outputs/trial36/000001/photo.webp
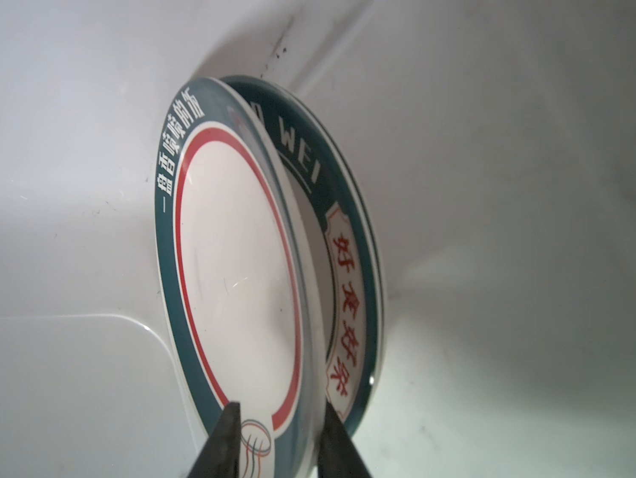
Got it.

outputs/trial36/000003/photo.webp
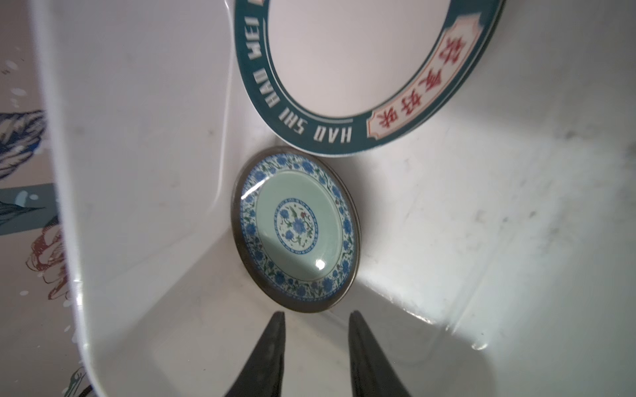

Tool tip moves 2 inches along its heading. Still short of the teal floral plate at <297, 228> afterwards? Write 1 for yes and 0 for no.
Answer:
1
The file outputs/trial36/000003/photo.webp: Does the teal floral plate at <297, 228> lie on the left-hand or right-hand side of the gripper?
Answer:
left
